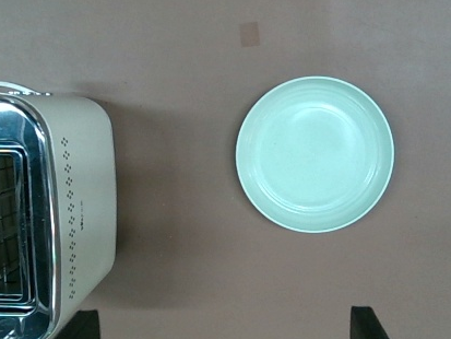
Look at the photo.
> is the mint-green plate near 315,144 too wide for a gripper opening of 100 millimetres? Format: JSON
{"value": true}
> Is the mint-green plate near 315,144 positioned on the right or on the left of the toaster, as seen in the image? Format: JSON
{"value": "right"}
